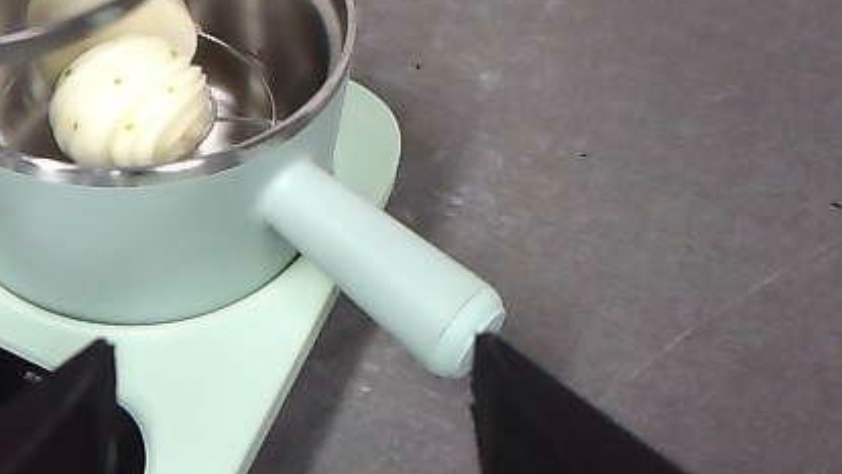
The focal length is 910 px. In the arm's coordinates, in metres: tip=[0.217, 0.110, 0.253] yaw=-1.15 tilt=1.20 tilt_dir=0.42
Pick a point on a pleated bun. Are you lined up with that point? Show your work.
Pleated bun: pixel (131, 112)
Going straight down, the gripper lands: below the image
Gap right in the image ≈ -0.056 m
Gap up in the image ≈ 0.167 m
Image right, in the arm's axes = (cos(yaw), sin(yaw)) = (cos(-1.15), sin(-1.15)) = (0.408, -0.913)
Image up, in the arm's axes = (-sin(yaw), cos(yaw)) = (0.913, 0.408)
Move = gap right × image right + gap up × image up = -0.056 × (0.408, -0.913) + 0.167 × (0.913, 0.408) = (0.130, 0.119) m
Target = tip + move = (0.217, 0.110) + (0.130, 0.119) = (0.347, 0.229) m
Length of the move = √(0.130² + 0.119²) = 0.176 m
Lined up (within 0.02 m)? 0.176 ≥ 0.02, so no
